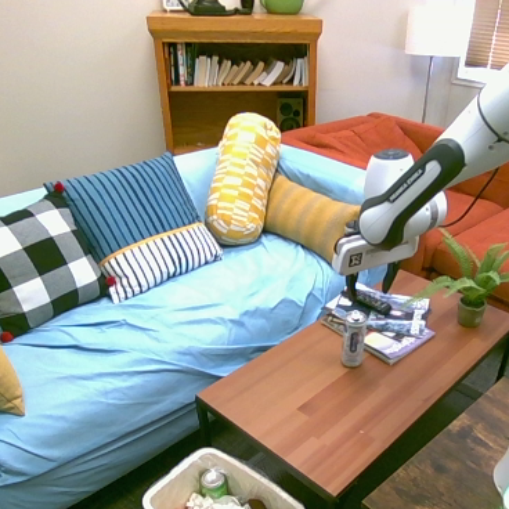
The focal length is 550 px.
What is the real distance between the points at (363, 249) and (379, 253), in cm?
5.0
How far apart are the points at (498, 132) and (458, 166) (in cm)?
7.1
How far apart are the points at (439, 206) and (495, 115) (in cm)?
24.7
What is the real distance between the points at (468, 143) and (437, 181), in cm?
7.0
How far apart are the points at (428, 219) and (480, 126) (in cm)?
22.1
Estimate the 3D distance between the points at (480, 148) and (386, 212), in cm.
18.7
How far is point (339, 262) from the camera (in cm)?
113.5
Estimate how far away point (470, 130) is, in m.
0.807
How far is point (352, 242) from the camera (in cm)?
112.1
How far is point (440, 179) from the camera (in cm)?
84.4
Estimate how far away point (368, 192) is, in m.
1.061
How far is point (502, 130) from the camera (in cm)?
77.2
